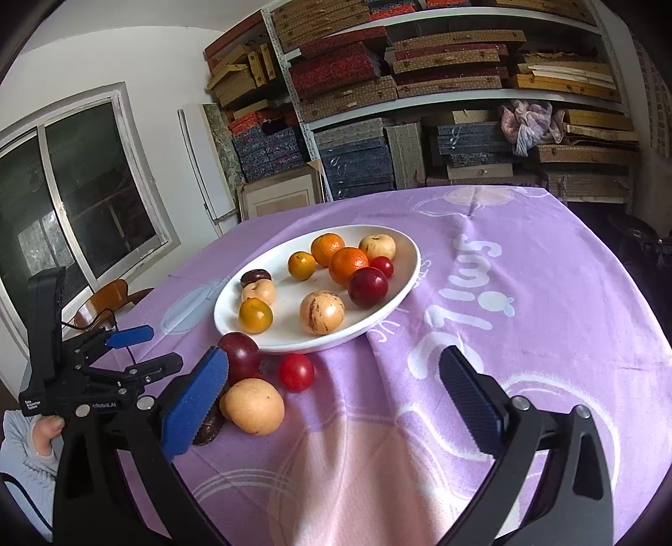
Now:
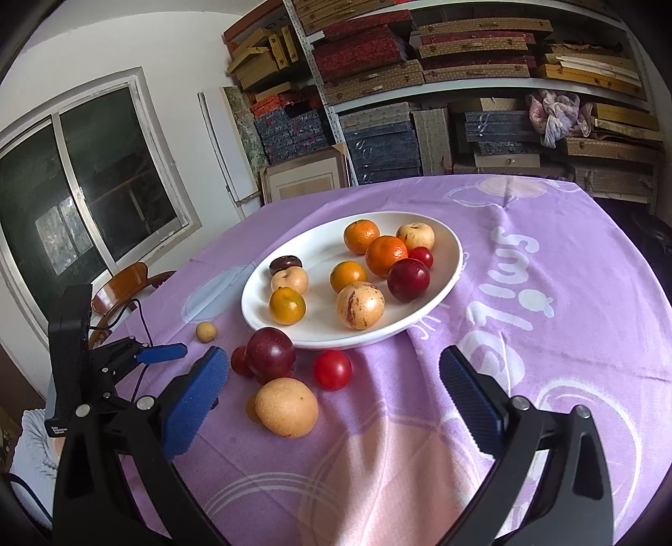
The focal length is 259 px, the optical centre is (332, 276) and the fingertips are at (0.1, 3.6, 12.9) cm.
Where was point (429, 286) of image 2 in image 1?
[387, 292]
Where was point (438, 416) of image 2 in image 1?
[394, 411]
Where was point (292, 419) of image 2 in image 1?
[259, 417]
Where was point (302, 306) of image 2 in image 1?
[269, 315]
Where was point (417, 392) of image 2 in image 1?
[375, 390]
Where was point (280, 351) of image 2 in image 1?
[247, 354]
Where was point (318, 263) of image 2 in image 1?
[285, 276]
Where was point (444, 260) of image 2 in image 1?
[403, 268]
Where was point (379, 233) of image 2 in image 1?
[344, 245]
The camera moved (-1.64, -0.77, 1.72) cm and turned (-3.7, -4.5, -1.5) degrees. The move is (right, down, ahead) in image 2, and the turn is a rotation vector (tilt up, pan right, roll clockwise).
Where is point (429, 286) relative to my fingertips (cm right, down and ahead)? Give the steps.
Match in image 1: (387, 292)
Lens distortion: too large to triangulate
Estimated depth ~ 24.1 cm
Right of the camera ~ 9.5 cm
Down from the camera ~ 0.9 cm
From the fingertips = (right, down, depth) - fingertips = (9.5, 0.9, 24.1) - (0.1, 3.6, 12.9) = (9.4, -2.7, 11.2) cm
If I closed now, would that point be between the fingertips? no
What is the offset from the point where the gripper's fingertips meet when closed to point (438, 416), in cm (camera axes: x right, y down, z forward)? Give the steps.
Match in image 1: (394, 411)
Lens distortion: too large to triangulate
Estimated depth ~ 13.7 cm
Right of the camera ~ 6.8 cm
Down from the camera ~ 8.9 cm
From the fingertips = (right, down, depth) - fingertips = (6.8, 8.9, 13.7) - (0.1, 3.6, 12.9) = (6.7, 5.3, 0.8) cm
If I closed now, would that point be between the fingertips? no
